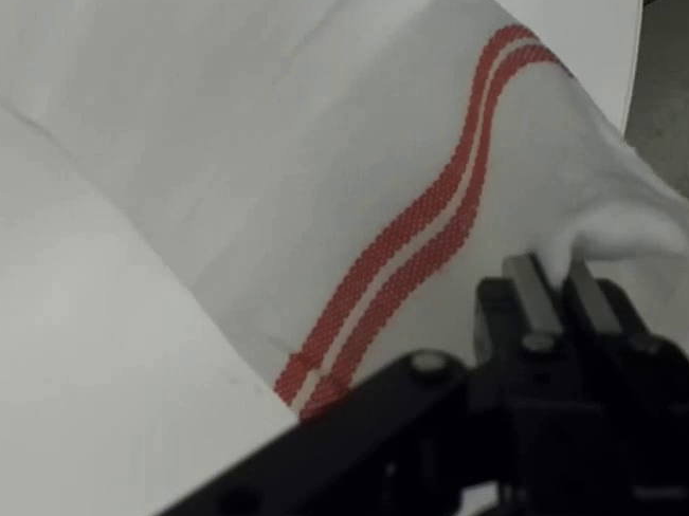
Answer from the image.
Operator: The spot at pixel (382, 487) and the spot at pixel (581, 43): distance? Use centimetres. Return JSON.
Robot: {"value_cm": 31.3}
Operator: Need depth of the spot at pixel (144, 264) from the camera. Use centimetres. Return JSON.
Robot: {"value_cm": 41.1}
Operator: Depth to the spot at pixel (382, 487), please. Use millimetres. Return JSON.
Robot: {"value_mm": 106}
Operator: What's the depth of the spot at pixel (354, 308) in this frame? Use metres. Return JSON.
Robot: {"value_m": 0.198}
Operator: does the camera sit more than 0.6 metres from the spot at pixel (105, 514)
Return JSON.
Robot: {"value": false}
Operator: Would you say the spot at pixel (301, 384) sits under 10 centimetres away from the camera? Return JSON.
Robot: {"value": false}
